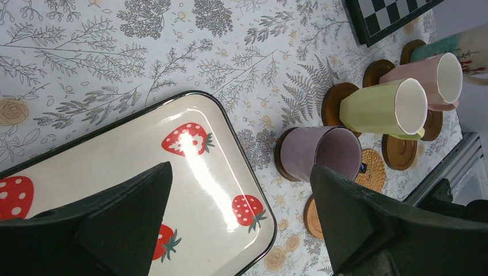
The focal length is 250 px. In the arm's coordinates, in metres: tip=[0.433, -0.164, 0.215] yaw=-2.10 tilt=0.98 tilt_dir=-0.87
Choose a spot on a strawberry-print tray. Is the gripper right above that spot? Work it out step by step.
Strawberry-print tray: at (217, 231)
Spot straight below the gripper: (176, 158)
Error right in the image: about 0.061 m
Error up in the image: about -0.104 m
Image right, in the arm's axes = (cos(yaw), sin(yaw)) = (cos(-2.10), sin(-2.10)) = (-0.505, -0.863)
Image up, in the arm's axes = (-sin(yaw), cos(yaw)) = (0.863, -0.505)
Move = error right * image right + error up * image up = 0.061 * (-0.505, -0.863) + (-0.104) * (0.863, -0.505) = (-0.121, 0.000) m
Target = tip + move = (0.433, -0.164) + (-0.121, 0.000) = (0.312, -0.164) m
Distance to move = sqrt((-0.121)^2 + 0.000^2) = 0.121 m
Lined up (within 0.02 m)? 0.121 >= 0.02, so no
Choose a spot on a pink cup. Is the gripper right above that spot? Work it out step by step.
Pink cup: at (331, 144)
Spot straight below the gripper: (176, 158)
Error right in the image: about 0.220 m
Error up in the image: about 0.021 m
Image right, in the arm's axes = (cos(yaw), sin(yaw)) = (cos(-2.10), sin(-2.10)) = (-0.505, -0.863)
Image up, in the arm's axes = (-sin(yaw), cos(yaw)) = (0.863, -0.505)
Move = error right * image right + error up * image up = 0.220 * (-0.505, -0.863) + 0.021 * (0.863, -0.505) = (-0.093, -0.200) m
Target = tip + move = (0.433, -0.164) + (-0.093, -0.200) = (0.340, -0.364) m
Distance to move = sqrt((-0.093)^2 + (-0.200)^2) = 0.221 m
Lined up (within 0.02 m)? 0.221 >= 0.02, so no
